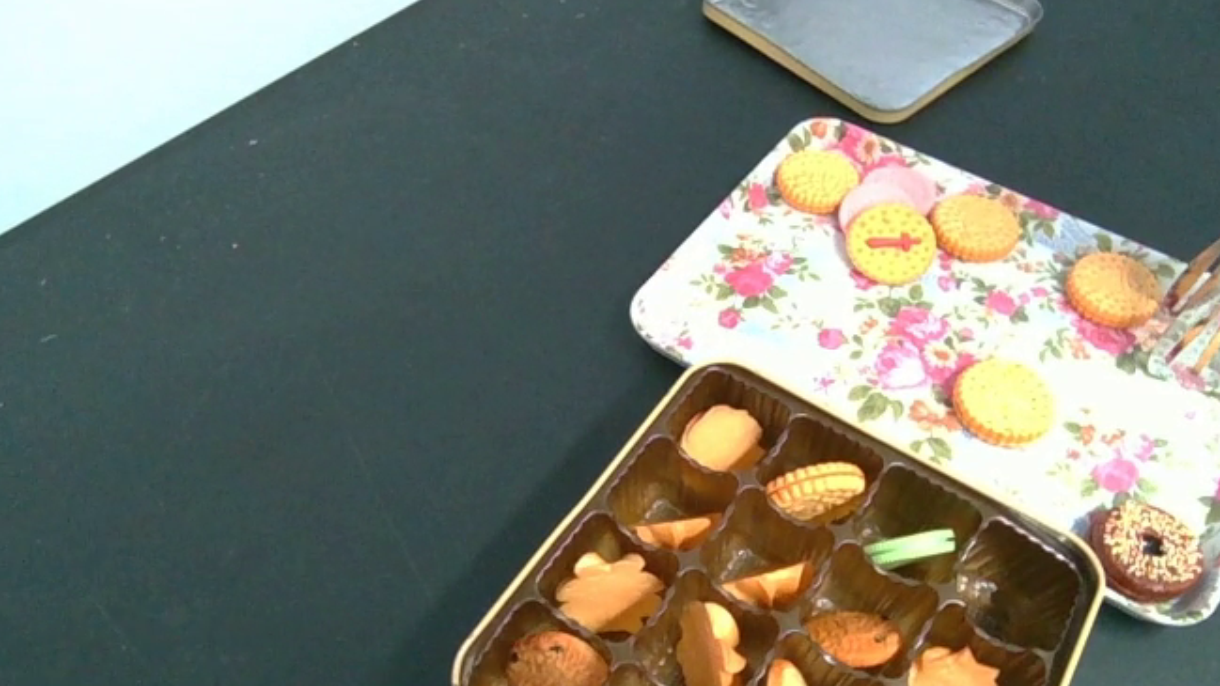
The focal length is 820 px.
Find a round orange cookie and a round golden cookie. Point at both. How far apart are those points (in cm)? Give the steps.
Round orange cookie: pixel (1115, 292), depth ≈ 43.0 cm
Round golden cookie: pixel (816, 175), depth ≈ 48.0 cm
Gap across the image ≈ 16.6 cm
Depth gap = 48.0 − 43.0 = 5.0 cm
Straight-line distance = √(gap across the image² + depth gap²) = √(16.6² + 5.0²) = 17.3 cm
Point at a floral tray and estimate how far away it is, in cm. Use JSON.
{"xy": [756, 297], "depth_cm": 44.2}
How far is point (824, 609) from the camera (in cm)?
32.4
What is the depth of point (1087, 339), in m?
0.426
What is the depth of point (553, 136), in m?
0.522
